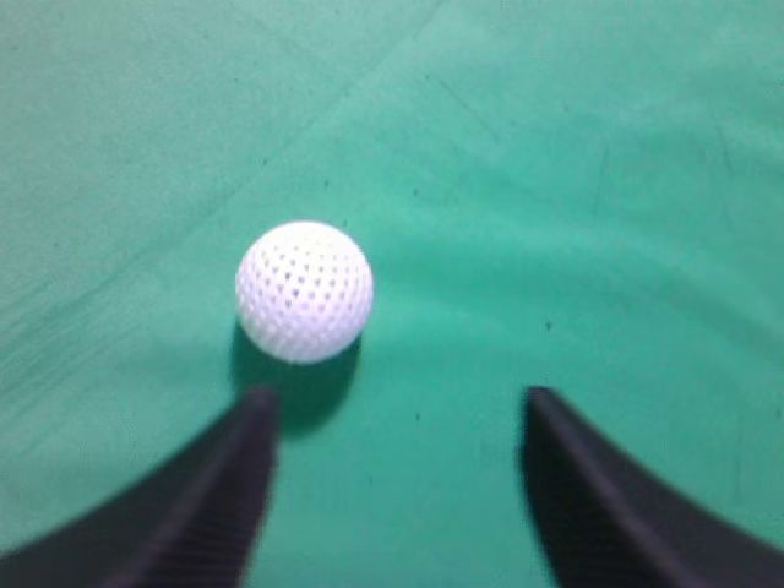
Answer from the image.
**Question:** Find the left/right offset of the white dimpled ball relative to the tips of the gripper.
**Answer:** The lateral move that lines the hand up with the white dimpled ball is 1.0in to the left.

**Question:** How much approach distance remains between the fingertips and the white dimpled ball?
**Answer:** In the gripper's forward direction, the gap from the tips to the white dimpled ball measures 1.5in.

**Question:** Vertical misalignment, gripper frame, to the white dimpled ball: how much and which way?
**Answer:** Relative to where the jaws point in the wrist view, the white dimpled ball is 0.6in up.

